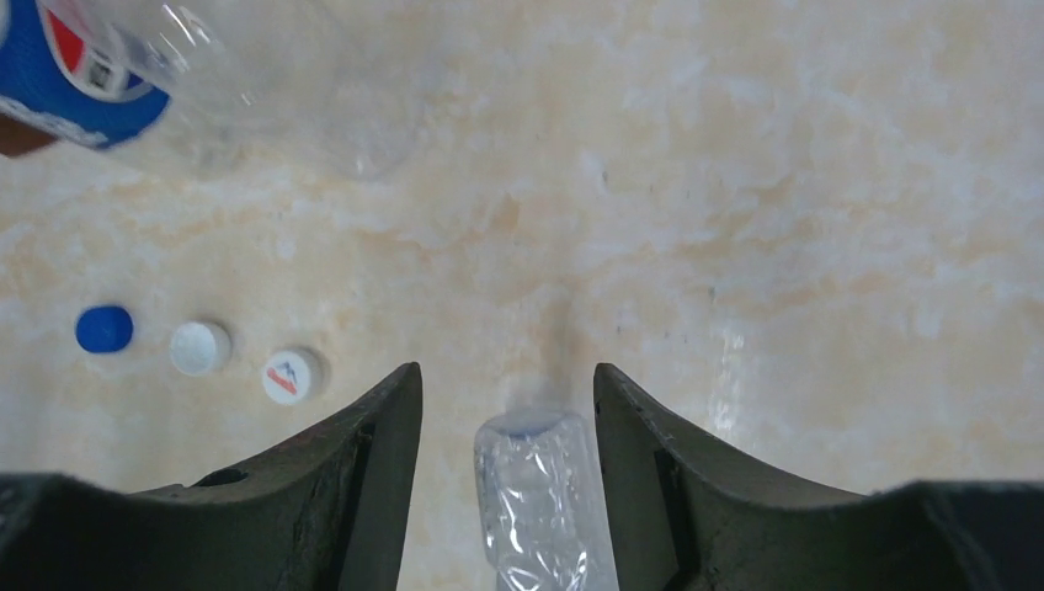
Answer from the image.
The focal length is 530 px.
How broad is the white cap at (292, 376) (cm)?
Something like 3.4 centimetres.
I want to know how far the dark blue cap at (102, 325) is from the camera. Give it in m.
I'd estimate 0.323 metres.
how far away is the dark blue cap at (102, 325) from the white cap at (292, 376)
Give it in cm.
Straight line: 13.2 centimetres.
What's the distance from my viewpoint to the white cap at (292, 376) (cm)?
Depth: 30.1 centimetres.
